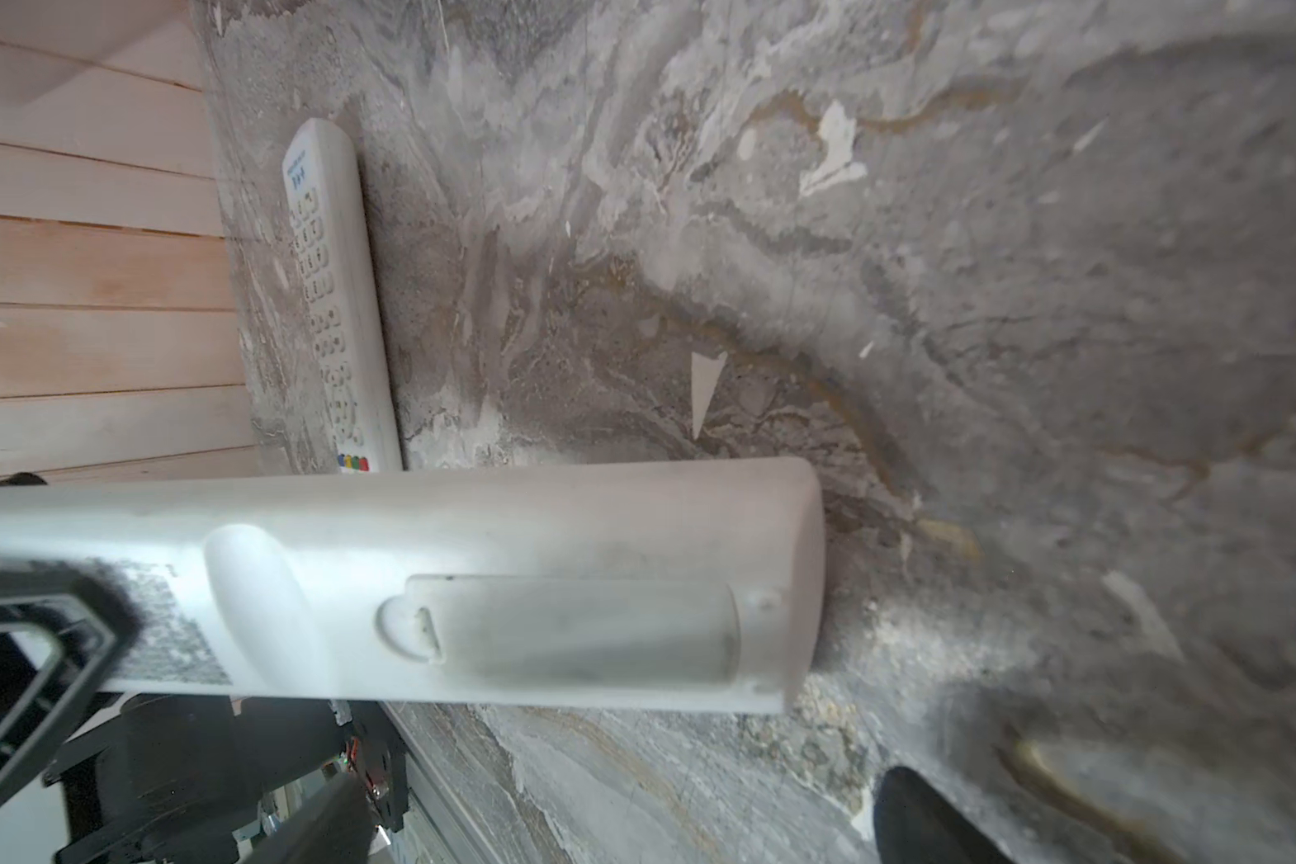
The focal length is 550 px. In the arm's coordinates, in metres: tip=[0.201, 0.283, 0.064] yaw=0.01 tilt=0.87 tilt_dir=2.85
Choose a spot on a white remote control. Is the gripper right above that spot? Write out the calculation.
White remote control: pixel (318, 162)
Going straight down, the gripper lands at: (778, 684)
Offset right in the image ≈ -0.210 m
Offset up in the image ≈ 0.139 m
Image right, in the arm's axes = (cos(yaw), sin(yaw)) = (cos(0.01), sin(0.01)) = (1.000, 0.010)
Image up, in the arm's axes = (-sin(yaw), cos(yaw)) = (-0.010, 1.000)
Move = offset right * image right + offset up * image up = -0.210 * (1.000, 0.010) + 0.139 * (-0.010, 1.000) = (-0.211, 0.137) m
Target = tip + move = (0.201, 0.283) + (-0.211, 0.137) = (-0.010, 0.420) m
Distance to move = sqrt((-0.211)^2 + 0.137^2) = 0.252 m
Lined up (within 0.02 m)? 0.252 >= 0.02, so no
